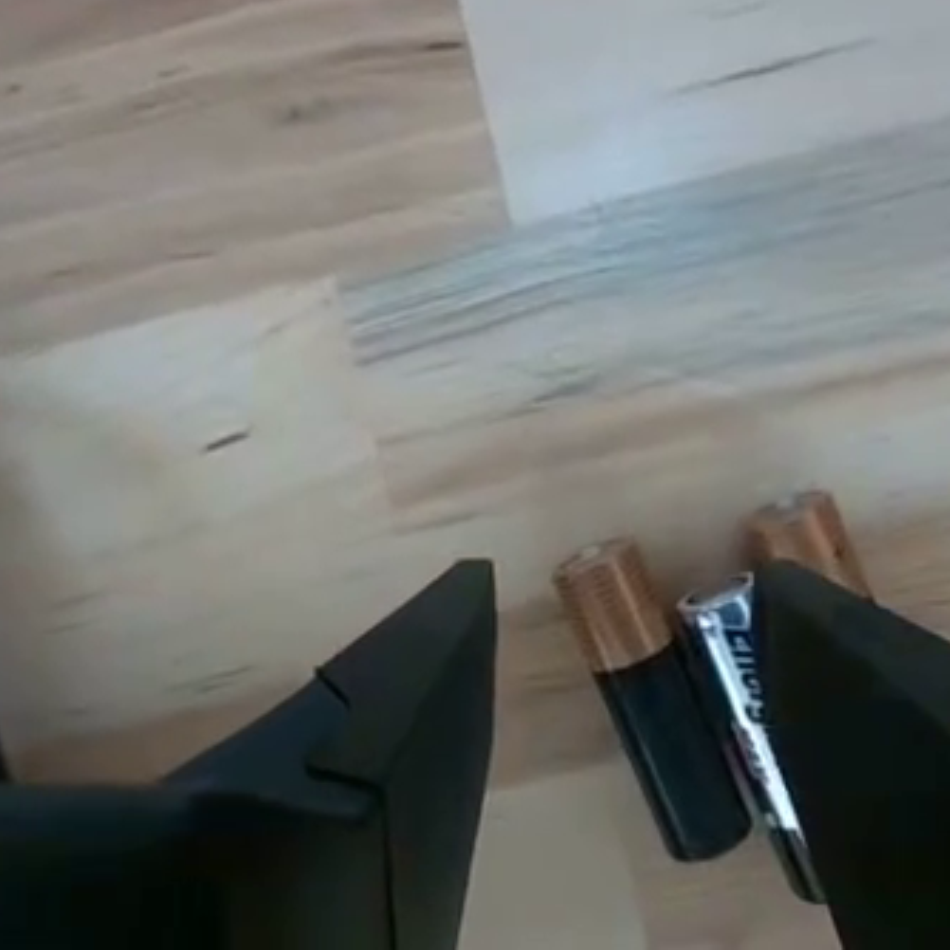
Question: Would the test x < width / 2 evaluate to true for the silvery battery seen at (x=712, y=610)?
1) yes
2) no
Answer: 2

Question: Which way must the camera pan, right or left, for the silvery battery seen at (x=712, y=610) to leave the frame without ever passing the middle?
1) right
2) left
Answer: 2

